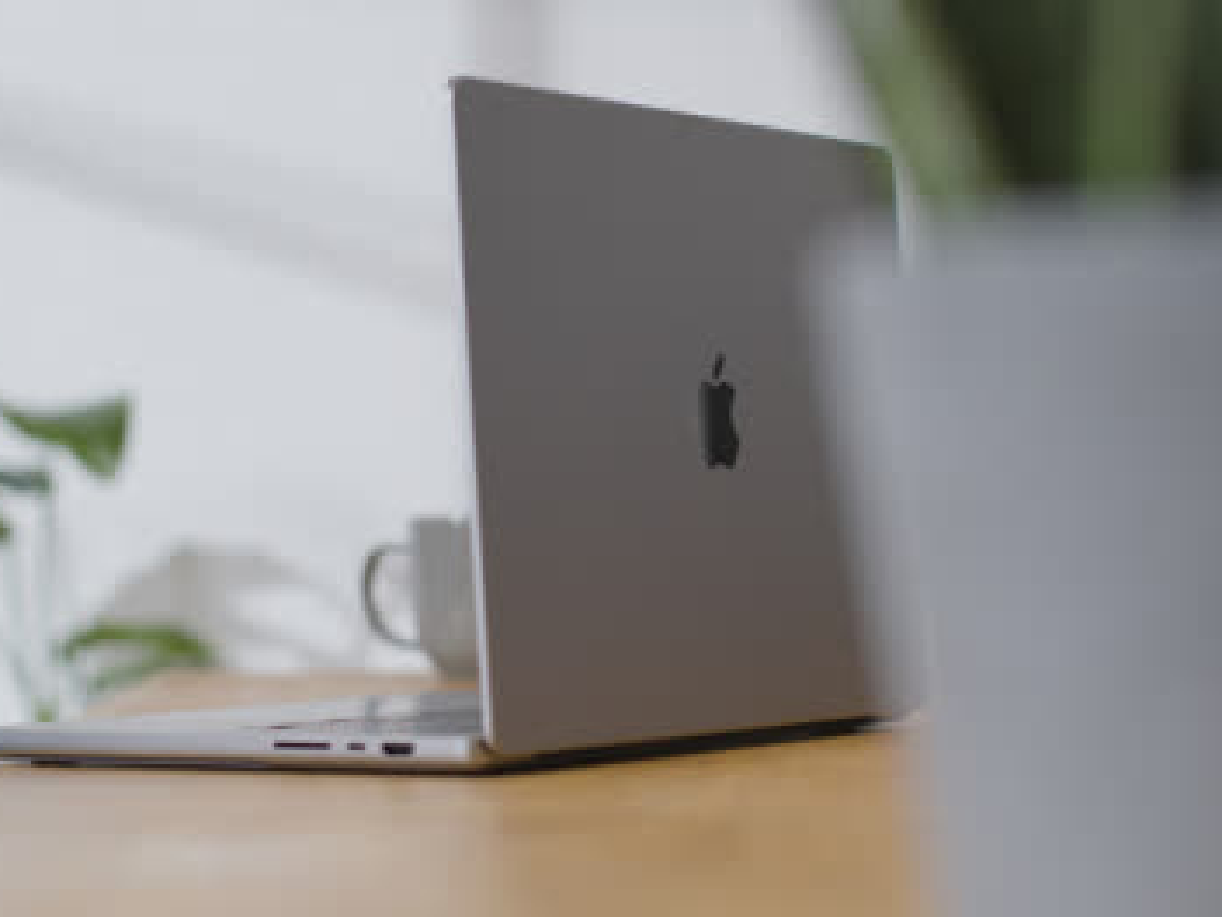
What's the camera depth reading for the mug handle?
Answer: Somewhere near 1317 mm.
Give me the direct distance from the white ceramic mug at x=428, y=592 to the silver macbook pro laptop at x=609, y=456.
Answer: Approximately 335 mm.
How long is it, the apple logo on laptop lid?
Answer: It measures roughly 44 mm.
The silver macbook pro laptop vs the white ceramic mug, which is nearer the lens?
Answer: Pretty sure it's the silver macbook pro laptop.
